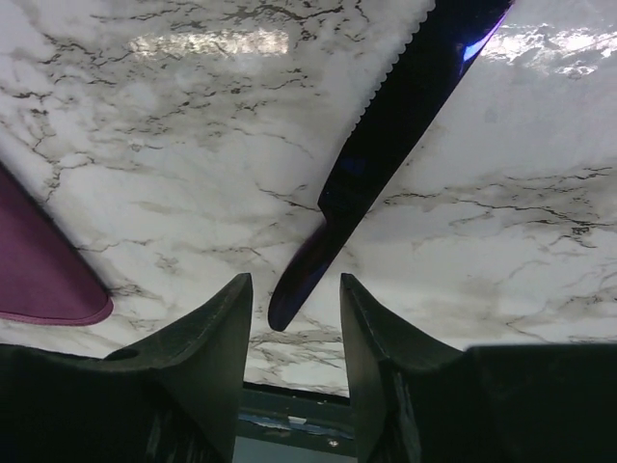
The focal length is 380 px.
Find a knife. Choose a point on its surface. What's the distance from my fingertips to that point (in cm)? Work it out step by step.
Where the fingertips would meet: at (295, 283), depth ~ 14.9 cm
Knife: at (457, 29), depth ~ 9.8 cm
Ahead = object depth - fingertip depth = 9.8 - 14.9 = -5.1 cm
Right of the fingertips ~ 4.4 cm
Down from the fingertips ~ -7.3 cm
Total distance = sqrt(ahead**2 + right**2 + down**2) = sqrt((-5.1)**2 + 4.4**2 + (-7.3)**2) = 9.9 cm
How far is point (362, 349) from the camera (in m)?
0.086
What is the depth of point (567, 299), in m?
0.166
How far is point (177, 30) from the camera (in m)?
0.112
